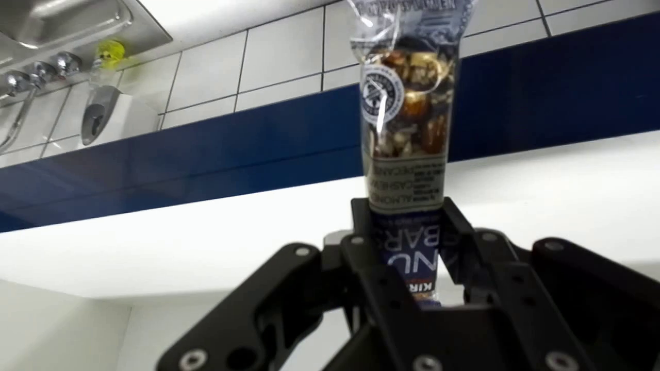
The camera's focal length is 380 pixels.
camera depth of the snack bar at 407,119 = 130 millimetres
depth at the surface at 241,52 = 892 millimetres
the surface at 121,87 camera range = 991 millimetres
depth reading for the surface at 59,195 = 312 millimetres
camera depth of the surface at 123,219 = 283 millimetres
